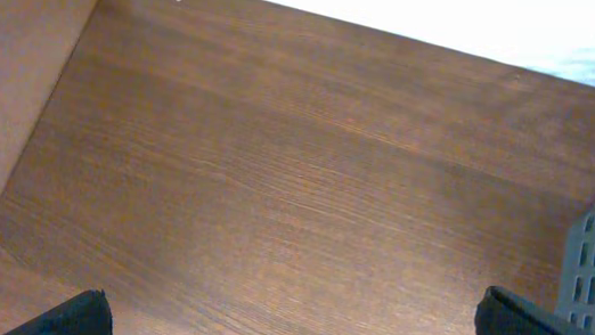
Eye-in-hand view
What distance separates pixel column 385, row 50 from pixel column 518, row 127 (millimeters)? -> Approx. 188 millimetres.
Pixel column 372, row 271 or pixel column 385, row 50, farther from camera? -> Pixel column 385, row 50.
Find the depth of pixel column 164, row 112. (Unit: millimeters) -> Approx. 474 millimetres.
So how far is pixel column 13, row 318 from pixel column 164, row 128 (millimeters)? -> Approx. 279 millimetres.
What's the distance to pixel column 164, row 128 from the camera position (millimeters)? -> Approx. 468 millimetres.
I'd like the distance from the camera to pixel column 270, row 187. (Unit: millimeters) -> Approx. 443 millimetres.
